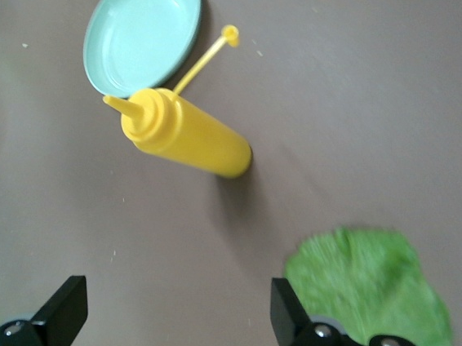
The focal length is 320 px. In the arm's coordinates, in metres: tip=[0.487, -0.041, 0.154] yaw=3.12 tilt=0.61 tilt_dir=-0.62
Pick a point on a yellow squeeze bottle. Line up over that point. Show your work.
Yellow squeeze bottle: at (165, 126)
Where the gripper would land: (273, 262)
Offset right in the image ≈ -0.022 m
Offset up in the image ≈ 0.096 m
Image right, in the arm's axes = (cos(yaw), sin(yaw)) = (cos(3.12), sin(3.12)) = (-1.000, 0.022)
Image up, in the arm's axes = (-sin(yaw), cos(yaw)) = (-0.022, -1.000)
Move = offset right · image right + offset up · image up = -0.022 · (-1.000, 0.022) + 0.096 · (-0.022, -1.000) = (0.020, -0.096) m
Target = tip + move = (0.487, -0.041) + (0.020, -0.096) = (0.507, -0.137) m
Length of the move = √(0.020² + (-0.096)²) = 0.098 m
Lined up before the move (within 0.02 m)? 0.098 ≥ 0.02, so no
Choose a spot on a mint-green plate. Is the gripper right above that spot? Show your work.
Mint-green plate: at (141, 32)
Where the gripper would land: (273, 262)
Offset right in the image ≈ -0.171 m
Offset up in the image ≈ 0.309 m
Image right, in the arm's axes = (cos(yaw), sin(yaw)) = (cos(3.12), sin(3.12)) = (-1.000, 0.022)
Image up, in the arm's axes = (-sin(yaw), cos(yaw)) = (-0.022, -1.000)
Move = offset right · image right + offset up · image up = -0.171 · (-1.000, 0.022) + 0.309 · (-0.022, -1.000) = (0.164, -0.313) m
Target = tip + move = (0.487, -0.041) + (0.164, -0.313) = (0.651, -0.354) m
Length of the move = √(0.164² + (-0.313)²) = 0.353 m
Lined up (within 0.02 m)? 0.353 ≥ 0.02, so no
